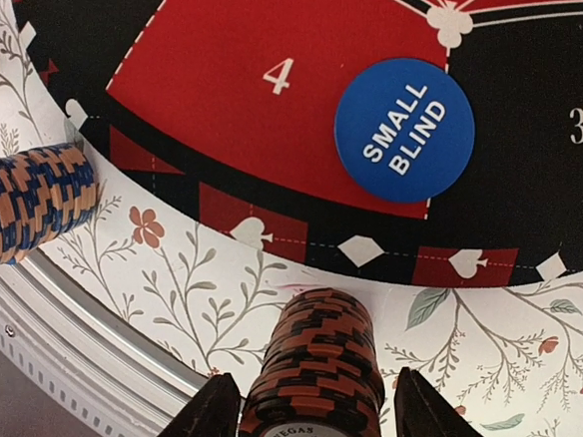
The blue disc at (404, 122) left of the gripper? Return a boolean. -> false
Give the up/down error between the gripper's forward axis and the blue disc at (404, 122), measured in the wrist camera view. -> 7.0 cm up
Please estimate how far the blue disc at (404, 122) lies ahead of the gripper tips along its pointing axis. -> 4.6 cm
